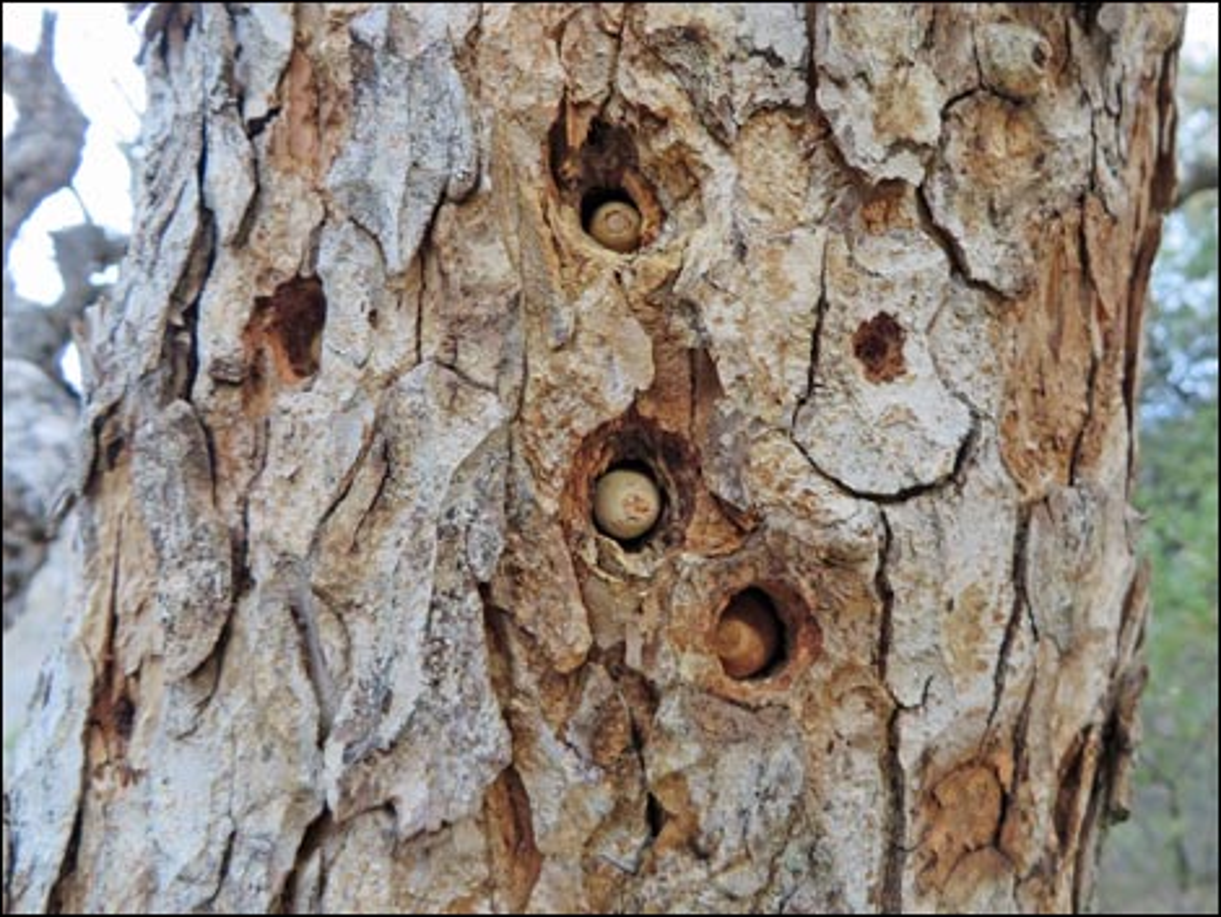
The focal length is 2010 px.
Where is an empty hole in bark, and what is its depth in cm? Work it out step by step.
Position in the image: (292, 328)
Edges: (287, 380), (294, 279)
Span in pixels = sqrt((294 - 287)^2 + (380 - 279)^2) = 101 px
Actual span ≈ 1.9 cm
Distance from the camera = focal length * actual span / span in pixels = 2010 * 1.9 / 101 = 37.8 cm
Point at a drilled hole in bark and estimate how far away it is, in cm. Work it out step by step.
Position in the image: (637, 461)
Edges: (562, 513), (694, 453)
Span in pixels = sqrt((694 - 562)^2 + (513 - 453)^2) = 145 px
Actual span ≈ 2.6 cm
Distance from the camera = focal length * actual span / span in pixels = 2010 * 2.6 / 145 = 36.0 cm
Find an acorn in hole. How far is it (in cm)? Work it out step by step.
Position in the image: (749, 635)
Edges: (741, 679), (757, 590)
Span in pixels = sqrt((757 - 741)^2 + (679 - 590)^2) = 90 px
Actual span ≈ 1.6 cm
Distance from the camera = focal length * actual span / span in pixels = 2010 * 1.6 / 90 = 35.7 cm
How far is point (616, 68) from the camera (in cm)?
36.8
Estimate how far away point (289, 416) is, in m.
0.361
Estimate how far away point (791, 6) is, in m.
0.372
